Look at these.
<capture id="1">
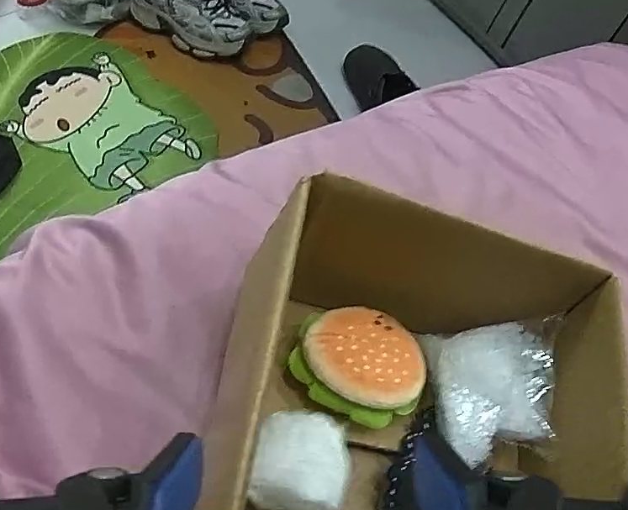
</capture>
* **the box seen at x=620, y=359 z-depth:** 24 centimetres
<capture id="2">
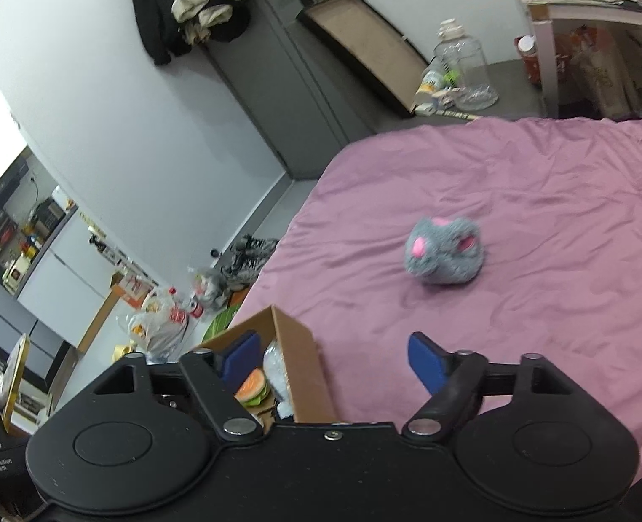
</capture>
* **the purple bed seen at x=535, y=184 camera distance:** 36 centimetres
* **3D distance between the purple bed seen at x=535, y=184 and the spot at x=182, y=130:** 140 centimetres
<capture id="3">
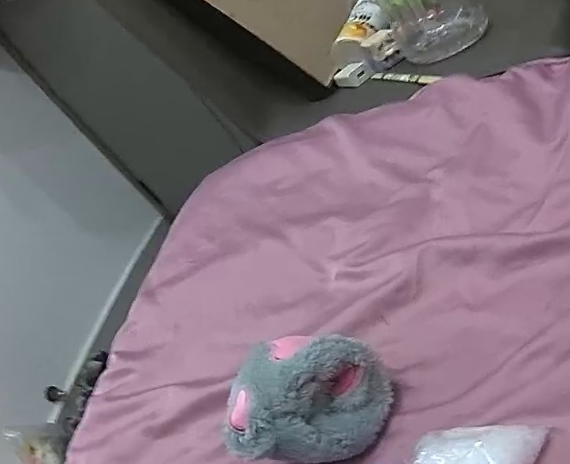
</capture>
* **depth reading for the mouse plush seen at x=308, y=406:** 32 centimetres
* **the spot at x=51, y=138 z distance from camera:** 157 centimetres
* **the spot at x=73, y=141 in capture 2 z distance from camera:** 89 centimetres
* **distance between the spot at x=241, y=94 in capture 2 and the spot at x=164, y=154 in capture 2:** 51 centimetres
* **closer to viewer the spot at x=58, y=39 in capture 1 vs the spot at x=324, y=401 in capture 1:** the spot at x=324, y=401 in capture 1
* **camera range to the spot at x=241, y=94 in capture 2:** 142 centimetres
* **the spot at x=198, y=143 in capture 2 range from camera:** 134 centimetres
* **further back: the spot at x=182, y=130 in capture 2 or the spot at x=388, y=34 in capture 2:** the spot at x=182, y=130 in capture 2
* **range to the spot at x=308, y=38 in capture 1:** 122 centimetres
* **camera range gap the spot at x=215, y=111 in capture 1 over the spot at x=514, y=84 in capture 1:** 53 centimetres
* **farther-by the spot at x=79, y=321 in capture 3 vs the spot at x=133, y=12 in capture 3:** 82 centimetres
